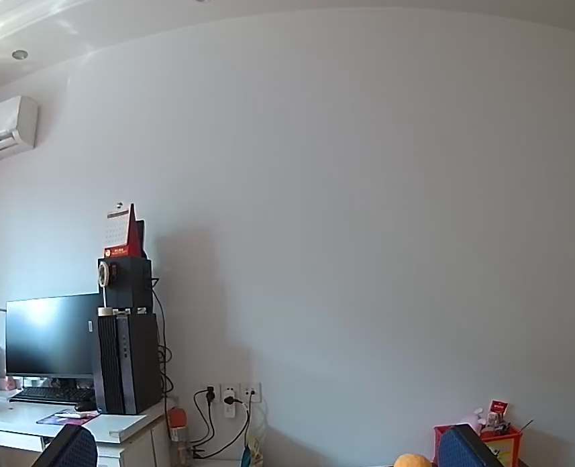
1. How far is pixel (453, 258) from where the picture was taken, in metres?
1.663 m
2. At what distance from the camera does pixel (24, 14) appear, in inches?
63.5 in
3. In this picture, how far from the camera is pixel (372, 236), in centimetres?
170.6 cm
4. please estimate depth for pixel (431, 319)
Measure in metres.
1.617 m
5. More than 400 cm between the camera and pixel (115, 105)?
no
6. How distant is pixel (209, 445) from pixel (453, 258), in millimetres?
1307 mm
